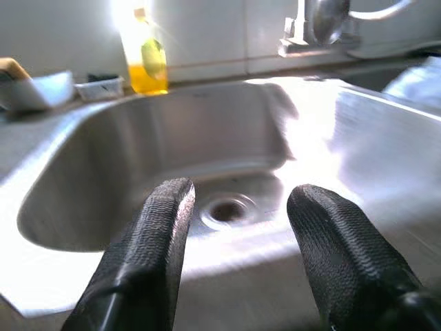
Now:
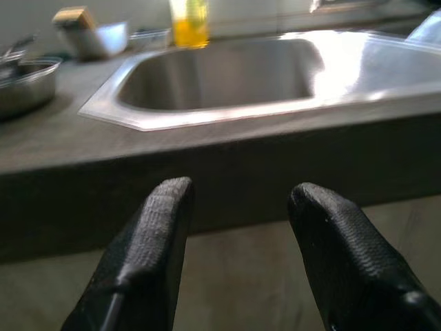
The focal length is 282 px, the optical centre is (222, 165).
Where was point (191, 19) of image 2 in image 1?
[148, 64]
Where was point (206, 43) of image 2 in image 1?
[166, 89]
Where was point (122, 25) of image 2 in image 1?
[65, 75]
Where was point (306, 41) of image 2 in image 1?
[276, 85]
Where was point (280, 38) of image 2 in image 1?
[247, 82]
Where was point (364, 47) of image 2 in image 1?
[338, 98]
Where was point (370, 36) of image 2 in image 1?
[343, 87]
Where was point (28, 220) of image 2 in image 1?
out of view
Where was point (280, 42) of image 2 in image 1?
[247, 86]
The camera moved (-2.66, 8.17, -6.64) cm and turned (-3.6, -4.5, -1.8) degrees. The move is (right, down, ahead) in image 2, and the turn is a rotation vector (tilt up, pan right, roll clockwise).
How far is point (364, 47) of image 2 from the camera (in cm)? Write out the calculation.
Match in image 1: (338, 98)
Lens distortion: small
Without the rotation = (338, 98) rotated by (3.6, 4.5, 1.8) degrees = (370, 80)
Disparity in y = 80 - 47 = 33 px
Pixels from centre = 80 - 165 = -85 px
Depth = (focal length × move down - pixels from centre × move ahead) / disparity = (282 × 8.17 - (-85) × (-6.64)) / 33 = (2303.94 - 564.4) / 33 = 1739.54 / 33 = 52.7 cm
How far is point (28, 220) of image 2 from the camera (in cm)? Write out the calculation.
Match in image 1: out of view, so can't triangulate
Depth ≈ 18.3 cm
